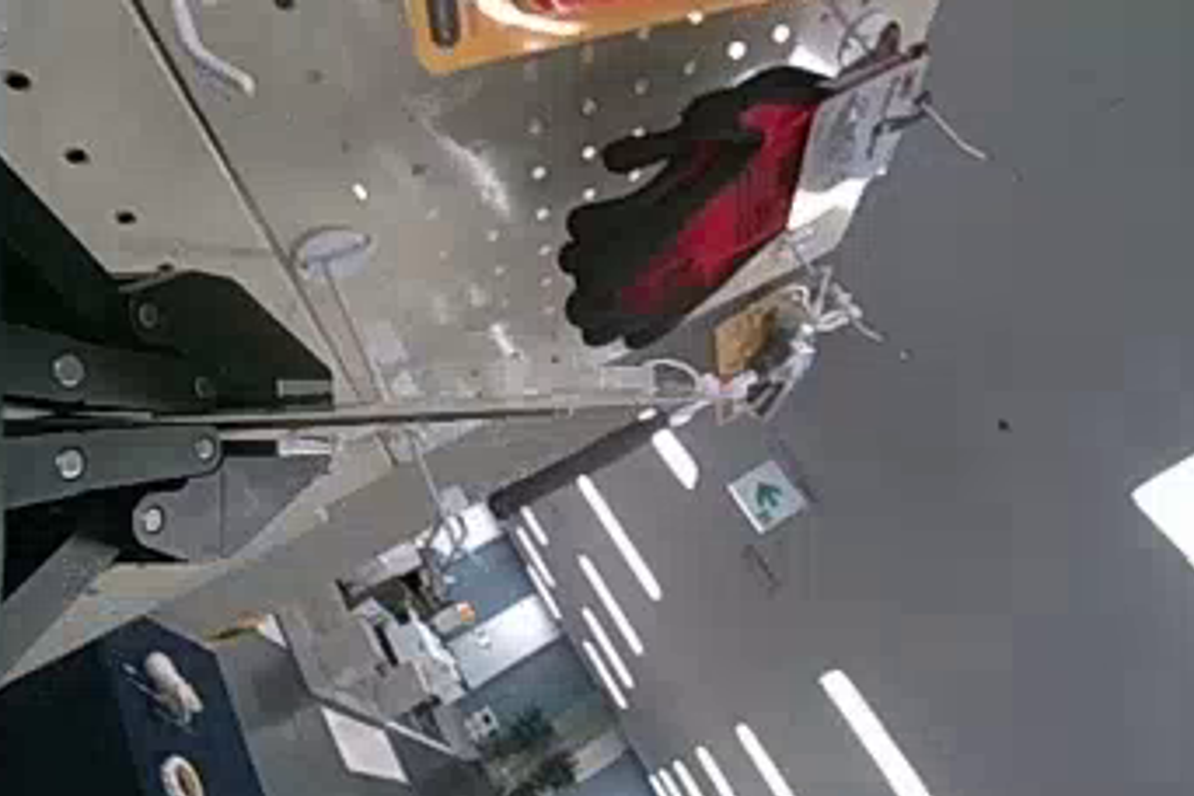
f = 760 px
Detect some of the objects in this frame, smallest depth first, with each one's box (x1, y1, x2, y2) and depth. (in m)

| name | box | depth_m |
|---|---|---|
| white plastic hook | [171, 0, 255, 98] | 0.246 |
| red black glove | [559, 66, 827, 349] | 0.337 |

